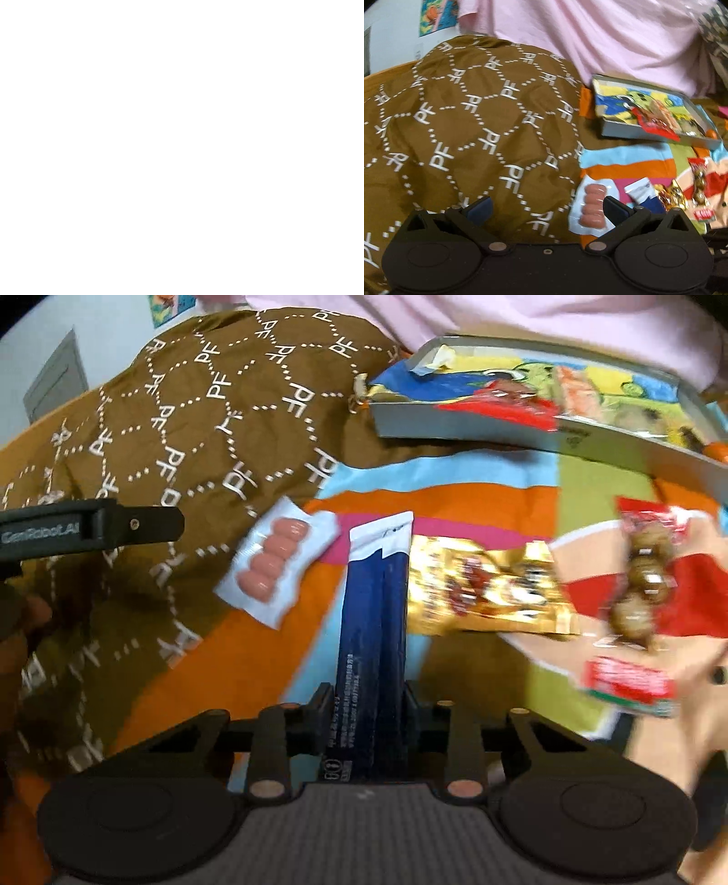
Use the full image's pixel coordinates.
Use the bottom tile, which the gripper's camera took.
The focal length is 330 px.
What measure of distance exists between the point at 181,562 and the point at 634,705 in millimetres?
303

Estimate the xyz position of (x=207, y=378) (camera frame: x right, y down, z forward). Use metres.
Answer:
(-0.177, -0.258, 0.278)

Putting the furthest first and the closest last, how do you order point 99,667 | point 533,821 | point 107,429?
point 107,429
point 99,667
point 533,821

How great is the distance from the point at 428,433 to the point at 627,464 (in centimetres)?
16.6

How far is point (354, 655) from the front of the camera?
13.9 cm

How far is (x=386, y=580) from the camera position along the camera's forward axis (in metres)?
0.160

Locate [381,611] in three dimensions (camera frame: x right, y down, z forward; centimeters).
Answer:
(0.6, 0.1, 15.1)

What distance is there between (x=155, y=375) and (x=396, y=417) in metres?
0.314

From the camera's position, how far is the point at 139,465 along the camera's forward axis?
10.28 inches

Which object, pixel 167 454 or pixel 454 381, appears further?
pixel 454 381

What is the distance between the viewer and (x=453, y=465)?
0.792 ft

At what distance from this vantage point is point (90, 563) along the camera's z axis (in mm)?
222

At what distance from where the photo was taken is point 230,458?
0.255 metres

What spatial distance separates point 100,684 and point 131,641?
3.7cm

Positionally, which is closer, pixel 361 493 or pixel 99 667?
pixel 99 667

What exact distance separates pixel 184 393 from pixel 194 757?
384 millimetres

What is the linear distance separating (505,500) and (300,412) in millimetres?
198

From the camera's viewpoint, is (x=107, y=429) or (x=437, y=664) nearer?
(x=437, y=664)

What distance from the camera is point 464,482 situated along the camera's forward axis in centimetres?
22.7

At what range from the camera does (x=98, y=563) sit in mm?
231

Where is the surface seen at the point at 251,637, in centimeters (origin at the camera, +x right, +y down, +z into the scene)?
(-7.2, 1.8, 20.2)

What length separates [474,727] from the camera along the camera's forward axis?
0.080 meters

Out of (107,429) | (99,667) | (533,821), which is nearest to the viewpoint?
(533,821)
